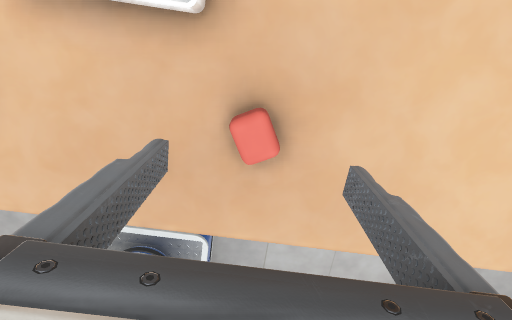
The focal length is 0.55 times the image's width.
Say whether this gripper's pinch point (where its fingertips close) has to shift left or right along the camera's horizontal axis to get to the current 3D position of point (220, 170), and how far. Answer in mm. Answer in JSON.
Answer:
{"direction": "left", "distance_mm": 36}

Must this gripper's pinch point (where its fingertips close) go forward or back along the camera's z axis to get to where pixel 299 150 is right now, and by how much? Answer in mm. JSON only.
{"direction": "forward", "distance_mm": 65}

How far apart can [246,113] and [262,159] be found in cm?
4.2

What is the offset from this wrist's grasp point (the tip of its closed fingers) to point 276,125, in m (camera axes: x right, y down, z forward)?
(0.017, -0.038, 0.057)

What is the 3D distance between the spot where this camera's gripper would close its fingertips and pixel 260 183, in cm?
7.9

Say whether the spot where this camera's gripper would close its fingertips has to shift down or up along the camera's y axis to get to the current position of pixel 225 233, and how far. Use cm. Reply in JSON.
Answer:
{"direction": "down", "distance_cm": 7.2}

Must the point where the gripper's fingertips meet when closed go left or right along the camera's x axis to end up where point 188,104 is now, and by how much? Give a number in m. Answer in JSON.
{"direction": "left", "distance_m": 0.062}

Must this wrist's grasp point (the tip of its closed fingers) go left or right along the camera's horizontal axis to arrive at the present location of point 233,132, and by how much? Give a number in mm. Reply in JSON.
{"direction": "left", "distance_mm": 21}

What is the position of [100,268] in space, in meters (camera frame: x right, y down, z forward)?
(-0.037, 0.026, 0.069)

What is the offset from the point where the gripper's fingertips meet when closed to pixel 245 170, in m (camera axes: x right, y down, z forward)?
(-0.012, 0.004, 0.073)

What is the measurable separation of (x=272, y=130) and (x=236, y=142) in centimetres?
3.2

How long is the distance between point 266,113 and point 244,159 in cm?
4.4

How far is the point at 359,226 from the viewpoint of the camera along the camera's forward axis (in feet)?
0.99

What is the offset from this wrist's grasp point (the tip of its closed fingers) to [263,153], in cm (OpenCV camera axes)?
(0.5, -1.1, 3.9)

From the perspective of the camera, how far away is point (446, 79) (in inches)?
9.87

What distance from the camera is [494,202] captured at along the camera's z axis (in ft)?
0.96

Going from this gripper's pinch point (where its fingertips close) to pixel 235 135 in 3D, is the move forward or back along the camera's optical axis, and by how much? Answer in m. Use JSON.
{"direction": "forward", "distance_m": 0.034}

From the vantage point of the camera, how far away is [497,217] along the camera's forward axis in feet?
0.97

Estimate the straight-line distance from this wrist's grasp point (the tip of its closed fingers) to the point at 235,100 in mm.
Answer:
80

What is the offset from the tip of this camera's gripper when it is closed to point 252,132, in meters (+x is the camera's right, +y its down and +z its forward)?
(-0.005, -0.029, 0.032)
